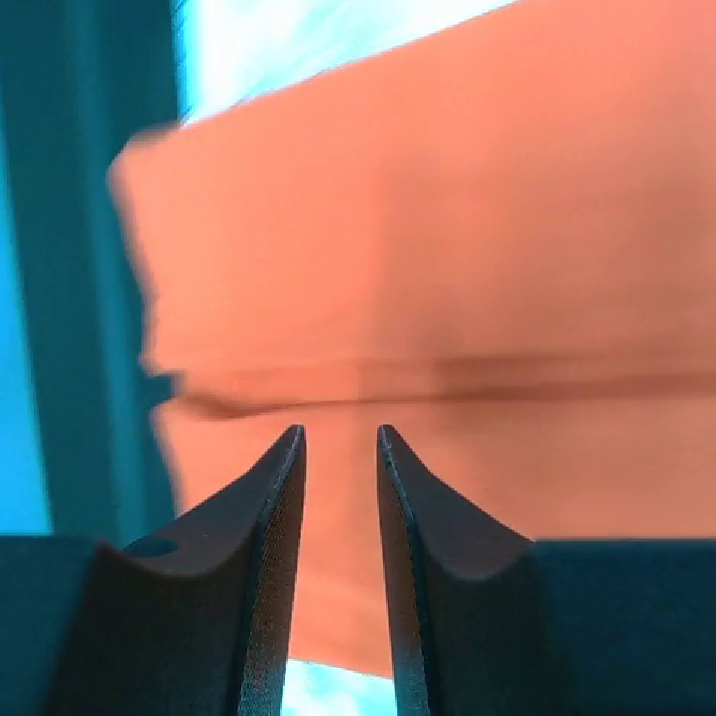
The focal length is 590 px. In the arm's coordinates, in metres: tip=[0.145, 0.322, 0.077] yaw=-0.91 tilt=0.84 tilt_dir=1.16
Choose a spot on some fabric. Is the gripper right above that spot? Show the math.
Fabric: pixel (522, 237)
Spot straight below the gripper: (426, 392)
Gap right in the image: about 0.031 m
Gap up in the image: about 0.052 m
Image right, in the arm's axes = (cos(yaw), sin(yaw)) = (cos(-0.91), sin(-0.91)) = (0.614, -0.790)
Image up, in the arm's axes = (-sin(yaw), cos(yaw)) = (0.790, 0.614)
Move = gap right * image right + gap up * image up = 0.031 * (0.614, -0.790) + 0.052 * (0.790, 0.614) = (0.060, 0.007) m
Goal = tip + move = (0.145, 0.322) + (0.060, 0.007) = (0.205, 0.329) m
Length of the move = sqrt(0.060^2 + 0.007^2) = 0.060 m
Lined up (within 0.02 m)? 0.060 >= 0.02, so no
